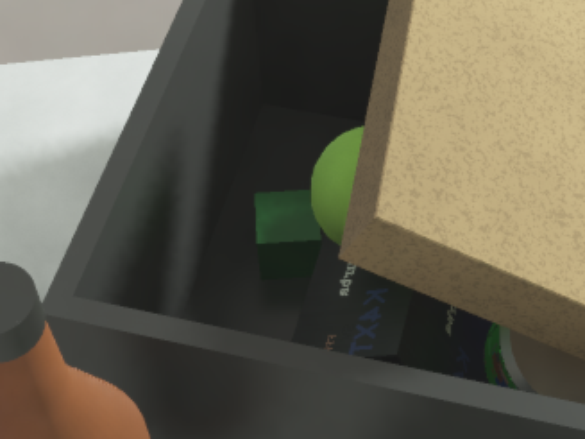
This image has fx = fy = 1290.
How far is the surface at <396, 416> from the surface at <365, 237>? ~3.3in.
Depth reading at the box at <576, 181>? ~23.7in.
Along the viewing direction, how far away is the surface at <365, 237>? ~21.8in.
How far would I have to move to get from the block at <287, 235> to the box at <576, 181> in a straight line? ~8.4in.
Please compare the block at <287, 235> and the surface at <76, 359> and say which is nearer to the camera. The surface at <76, 359>.
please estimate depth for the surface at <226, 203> ~32.6in.
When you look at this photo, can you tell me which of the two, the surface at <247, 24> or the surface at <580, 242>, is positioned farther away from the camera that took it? The surface at <247, 24>.
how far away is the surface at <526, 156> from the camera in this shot ~23.5in.
